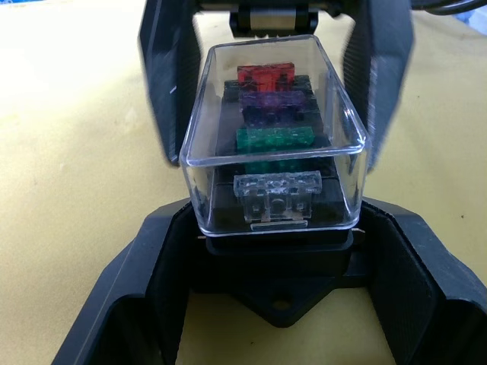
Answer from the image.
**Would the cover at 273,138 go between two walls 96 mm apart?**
Yes.

